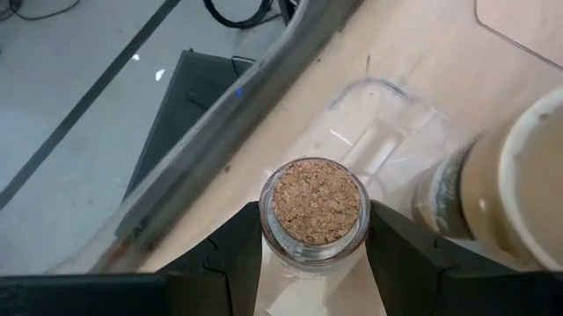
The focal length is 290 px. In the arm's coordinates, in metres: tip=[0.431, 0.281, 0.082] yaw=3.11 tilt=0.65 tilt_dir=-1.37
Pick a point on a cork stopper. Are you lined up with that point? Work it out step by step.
Cork stopper: at (318, 206)
Going straight down, the gripper lands at: (310, 210)
Error right in the picture ≈ 0.005 m
Error up in the picture ≈ -0.002 m
Picture right, in the arm's axes = (cos(yaw), sin(yaw)) = (cos(3.11), sin(3.11)) = (-1.000, 0.032)
Picture up, in the arm's axes = (-sin(yaw), cos(yaw)) = (-0.032, -1.000)
Move = error right × picture right + error up × picture up = 0.005 × (-1.000, 0.032) + (-0.002) × (-0.032, -1.000) = (-0.005, 0.002) m
Target = tip + move = (0.431, 0.281) + (-0.005, 0.002) = (0.426, 0.283) m
Distance to move = √((-0.005)² + 0.002²) = 0.005 m
Lined up (within 0.02 m)? 0.005 < 0.02, so yes
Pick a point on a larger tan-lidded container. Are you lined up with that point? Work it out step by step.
Larger tan-lidded container: at (520, 193)
Going straight down, the gripper lands at: (310, 210)
Error right in the picture ≈ 0.052 m
Error up in the picture ≈ -0.001 m
Picture right, in the arm's axes = (cos(yaw), sin(yaw)) = (cos(3.11), sin(3.11)) = (-1.000, 0.032)
Picture up, in the arm's axes = (-sin(yaw), cos(yaw)) = (-0.032, -1.000)
Move = error right × picture right + error up × picture up = 0.052 × (-1.000, 0.032) + (-0.001) × (-0.032, -1.000) = (-0.052, 0.003) m
Target = tip + move = (0.431, 0.281) + (-0.052, 0.003) = (0.379, 0.284) m
Distance to move = √((-0.052)² + 0.003²) = 0.052 m
Lined up (within 0.02 m)? 0.052 ≥ 0.02, so no
